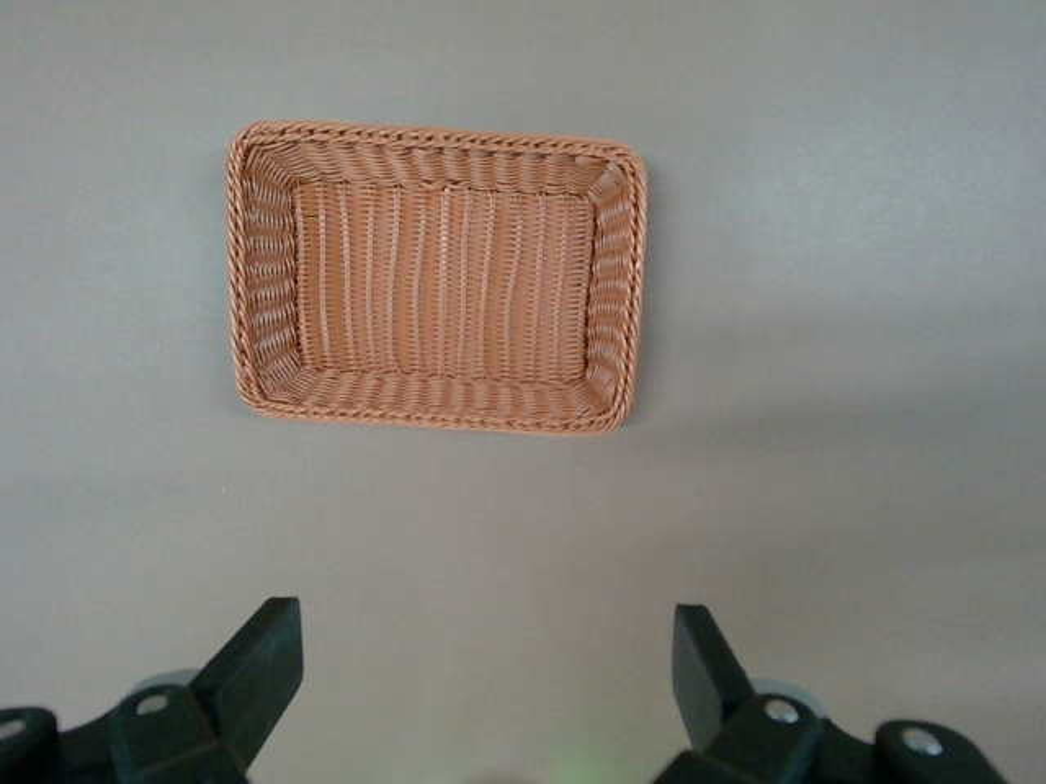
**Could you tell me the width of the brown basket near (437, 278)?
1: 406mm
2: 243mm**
2

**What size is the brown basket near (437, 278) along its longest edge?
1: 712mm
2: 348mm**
2

